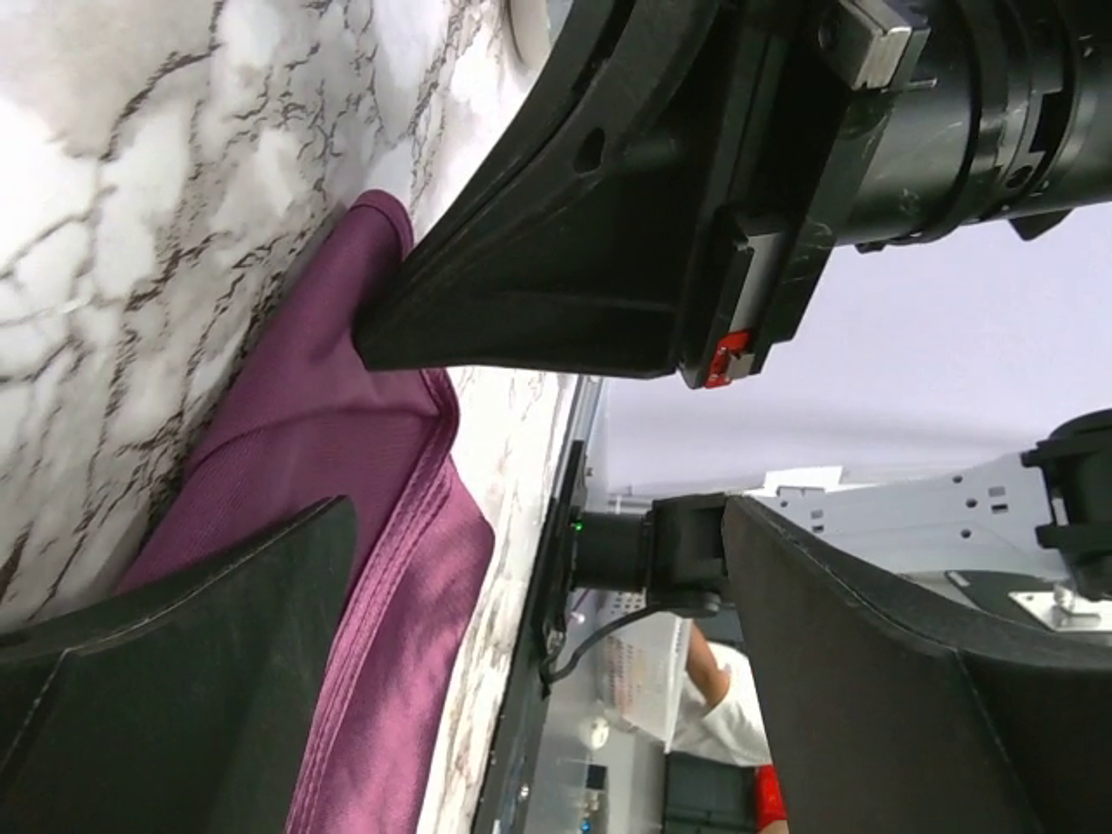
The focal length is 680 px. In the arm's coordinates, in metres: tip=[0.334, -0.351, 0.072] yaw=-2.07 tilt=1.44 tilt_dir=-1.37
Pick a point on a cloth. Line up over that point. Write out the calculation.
Cloth: at (306, 430)
Where the gripper would land: (298, 498)
Offset right in the picture ≈ -0.004 m
Offset up in the picture ≈ 0.017 m
Picture right, in the arm's axes = (cos(yaw), sin(yaw)) = (cos(-2.07), sin(-2.07)) = (-0.479, -0.878)
Picture up, in the arm's axes = (-sin(yaw), cos(yaw)) = (0.878, -0.479)
Move = offset right · picture right + offset up · picture up = -0.004 · (-0.479, -0.878) + 0.017 · (0.878, -0.479) = (0.017, -0.005) m
New position = tip + move = (0.334, -0.351) + (0.017, -0.005) = (0.351, -0.356) m
Distance to move = √(0.017² + (-0.005)²) = 0.018 m
Lined up to begin with (within 0.02 m)? 0.018 < 0.02, so yes
